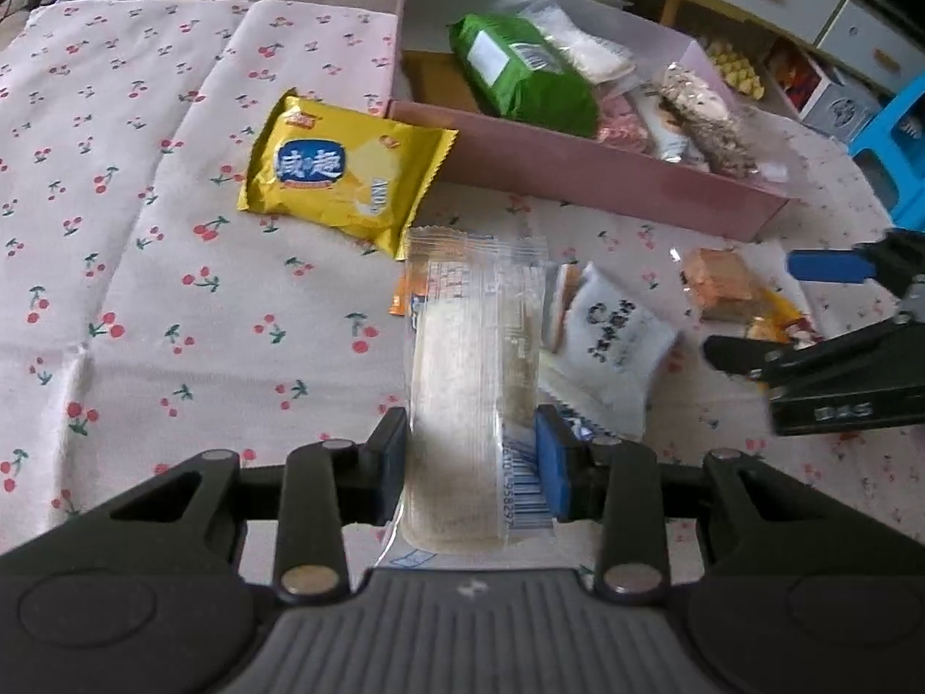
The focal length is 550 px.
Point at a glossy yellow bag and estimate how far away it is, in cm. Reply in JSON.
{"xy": [343, 179], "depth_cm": 23.7}
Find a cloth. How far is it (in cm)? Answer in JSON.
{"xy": [71, 235], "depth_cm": 21.1}
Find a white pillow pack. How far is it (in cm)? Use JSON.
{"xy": [612, 341], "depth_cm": 23.3}
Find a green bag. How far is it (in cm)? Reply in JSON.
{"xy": [523, 76], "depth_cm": 28.5}
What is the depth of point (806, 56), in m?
1.187
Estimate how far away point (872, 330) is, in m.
0.184
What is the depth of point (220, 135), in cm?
26.7
